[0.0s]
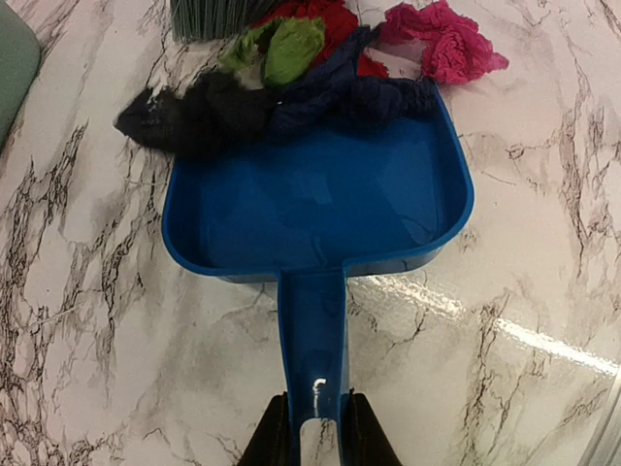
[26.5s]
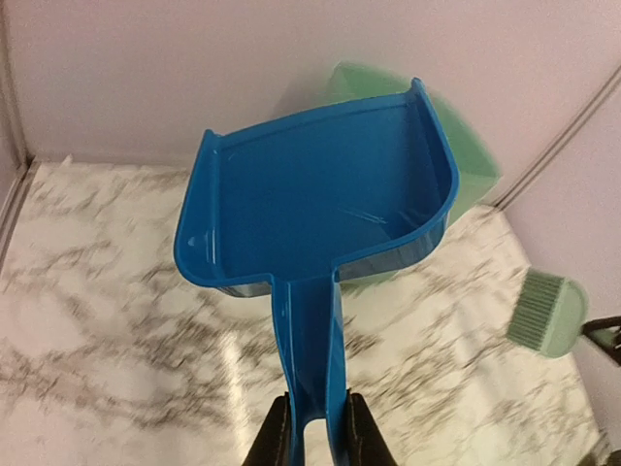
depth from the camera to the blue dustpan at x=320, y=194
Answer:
0.143 metres
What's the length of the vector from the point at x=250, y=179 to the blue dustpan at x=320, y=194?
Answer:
0.039 metres
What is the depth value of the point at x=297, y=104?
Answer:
0.512 metres
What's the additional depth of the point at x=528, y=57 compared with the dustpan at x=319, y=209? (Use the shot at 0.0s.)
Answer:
0.024 metres
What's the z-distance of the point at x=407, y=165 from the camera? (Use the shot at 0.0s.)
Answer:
0.140 metres
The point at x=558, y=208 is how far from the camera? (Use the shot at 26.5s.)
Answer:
0.730 metres
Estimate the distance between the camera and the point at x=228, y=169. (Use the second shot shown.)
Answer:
0.165 metres
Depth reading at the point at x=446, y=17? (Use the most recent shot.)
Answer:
0.416 metres
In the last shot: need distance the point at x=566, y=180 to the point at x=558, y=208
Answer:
0.082 metres
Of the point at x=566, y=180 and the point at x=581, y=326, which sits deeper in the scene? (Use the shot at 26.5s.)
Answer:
the point at x=566, y=180
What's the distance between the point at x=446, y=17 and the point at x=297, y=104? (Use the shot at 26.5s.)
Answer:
0.292 metres
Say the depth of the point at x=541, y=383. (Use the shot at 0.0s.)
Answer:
0.140 metres
